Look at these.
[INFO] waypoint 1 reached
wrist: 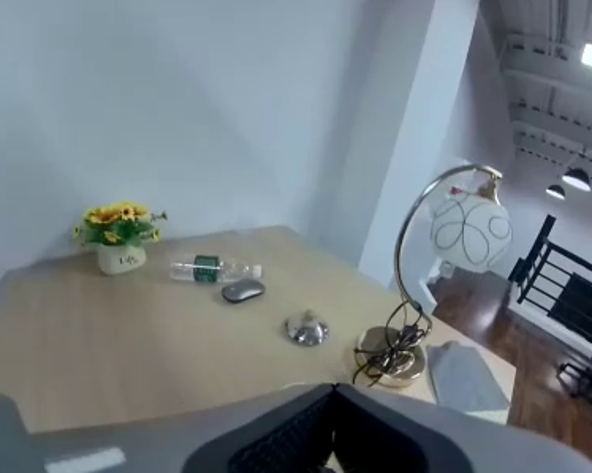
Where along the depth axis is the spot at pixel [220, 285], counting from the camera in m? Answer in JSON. {"estimate_m": 0.590}
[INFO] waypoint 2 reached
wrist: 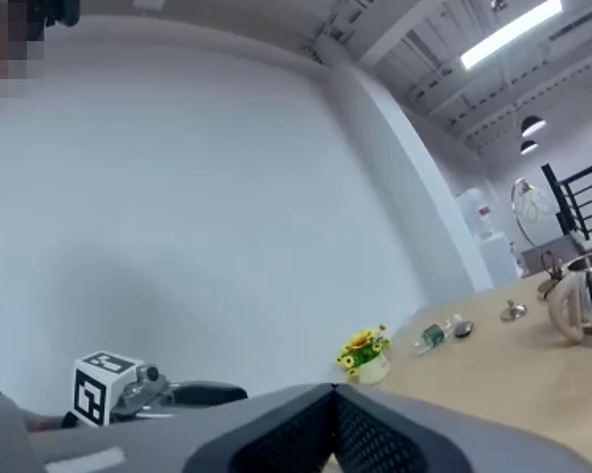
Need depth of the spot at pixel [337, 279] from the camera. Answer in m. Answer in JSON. {"estimate_m": 0.981}
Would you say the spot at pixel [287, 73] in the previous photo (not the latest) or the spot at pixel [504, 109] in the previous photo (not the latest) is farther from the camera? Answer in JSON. {"estimate": "spot at pixel [504, 109] in the previous photo (not the latest)"}
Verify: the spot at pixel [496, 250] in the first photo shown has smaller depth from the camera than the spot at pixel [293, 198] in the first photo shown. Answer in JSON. {"estimate": true}
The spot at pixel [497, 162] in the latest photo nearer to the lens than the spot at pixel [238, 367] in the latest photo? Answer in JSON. {"estimate": false}
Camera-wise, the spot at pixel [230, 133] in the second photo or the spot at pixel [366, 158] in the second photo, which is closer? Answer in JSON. {"estimate": "spot at pixel [230, 133] in the second photo"}
